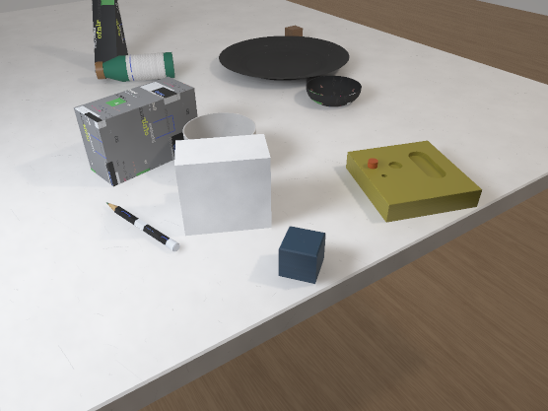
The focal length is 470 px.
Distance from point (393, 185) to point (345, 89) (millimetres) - 317 millimetres
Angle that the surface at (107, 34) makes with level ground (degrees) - 66 deg
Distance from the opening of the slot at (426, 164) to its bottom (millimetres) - 6 millimetres
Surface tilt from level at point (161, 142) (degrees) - 90 deg
